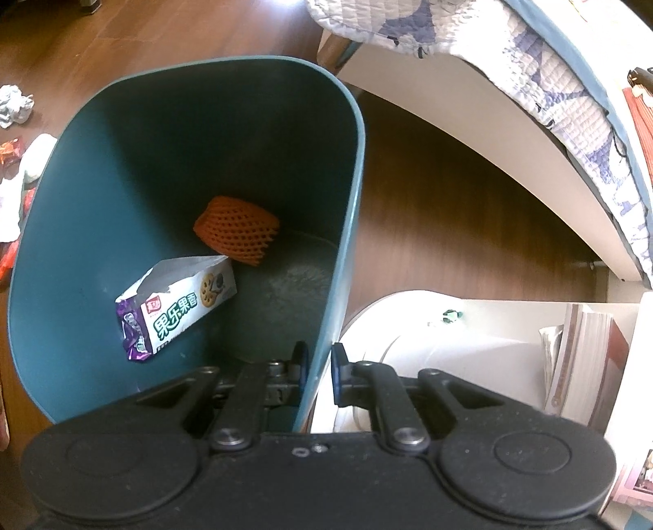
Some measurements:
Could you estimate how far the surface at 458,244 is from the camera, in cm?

56.7 centimetres.

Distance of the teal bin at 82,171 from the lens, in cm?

14.6 centimetres.

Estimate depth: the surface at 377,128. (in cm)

49.8 centimetres.

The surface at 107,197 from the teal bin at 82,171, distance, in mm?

32 millimetres.

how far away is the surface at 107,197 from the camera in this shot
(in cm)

17.6 centimetres.

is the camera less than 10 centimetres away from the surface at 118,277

No.

